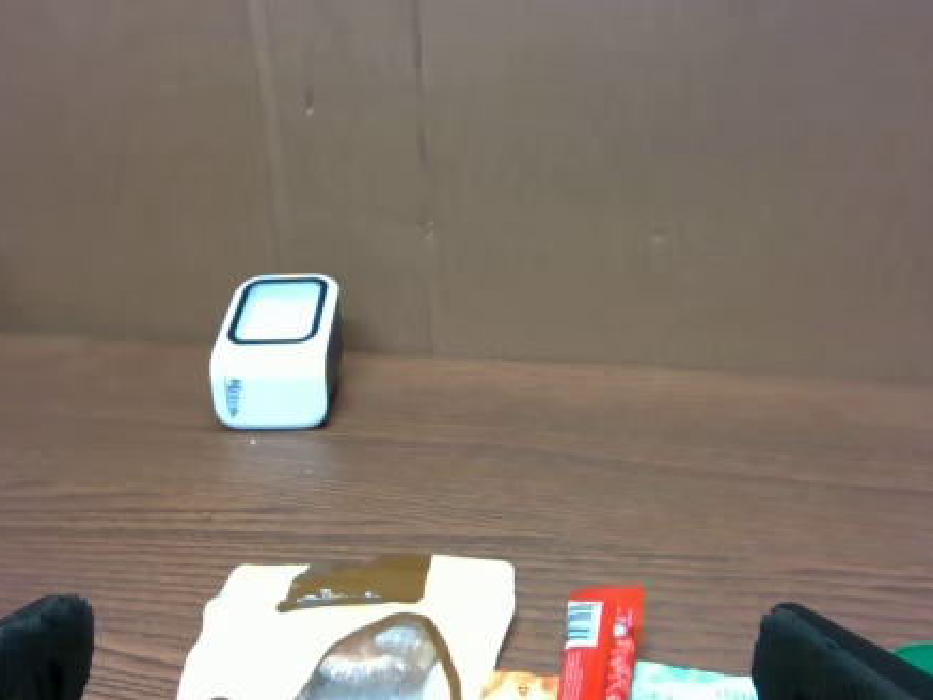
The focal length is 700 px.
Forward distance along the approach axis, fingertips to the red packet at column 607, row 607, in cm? 15.8 cm
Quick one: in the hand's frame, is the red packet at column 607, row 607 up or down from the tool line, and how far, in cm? down by 14.0 cm
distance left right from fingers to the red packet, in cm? right by 7.6 cm
